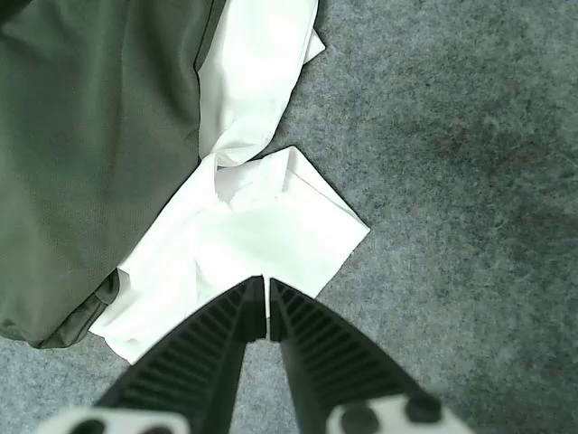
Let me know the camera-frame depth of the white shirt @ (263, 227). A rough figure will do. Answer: 9 inches from the camera.
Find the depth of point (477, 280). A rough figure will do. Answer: Point (477, 280) sits about 10 inches away.
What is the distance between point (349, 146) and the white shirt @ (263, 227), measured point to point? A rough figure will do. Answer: Close to 3 inches.
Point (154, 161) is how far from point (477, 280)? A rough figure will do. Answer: I'd say 8 inches.
